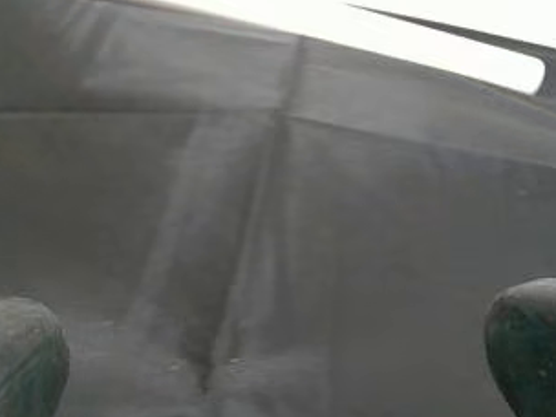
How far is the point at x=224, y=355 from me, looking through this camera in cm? 17.4cm
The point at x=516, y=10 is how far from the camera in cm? 54.3cm
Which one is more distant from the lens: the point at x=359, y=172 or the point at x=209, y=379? the point at x=359, y=172
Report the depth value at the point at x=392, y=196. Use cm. 27.4cm
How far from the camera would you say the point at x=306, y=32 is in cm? 47.4cm
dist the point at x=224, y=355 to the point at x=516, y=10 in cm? 44.5cm
